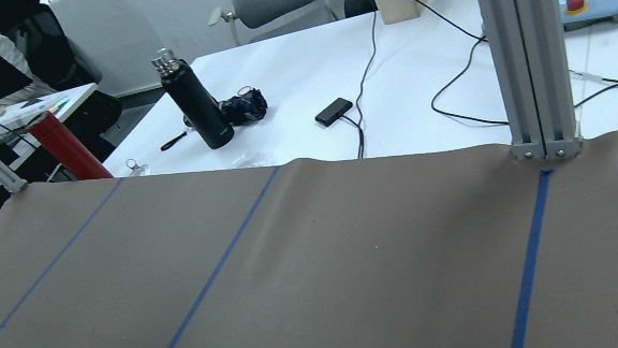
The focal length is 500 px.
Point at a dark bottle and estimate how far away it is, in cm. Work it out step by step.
Position in the image: (182, 84)
Endpoints: (180, 106), (203, 88)
Apparent size = √((203 - 180)² + (106 - 88)²) = 29 px
Physical size ≈ 6.4 cm
Distance from the camera = focal length × physical size / apparent size = 500 × 6.4 / 29 = 110.3 cm
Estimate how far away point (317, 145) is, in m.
0.97
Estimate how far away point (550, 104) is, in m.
0.49
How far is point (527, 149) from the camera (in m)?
0.54
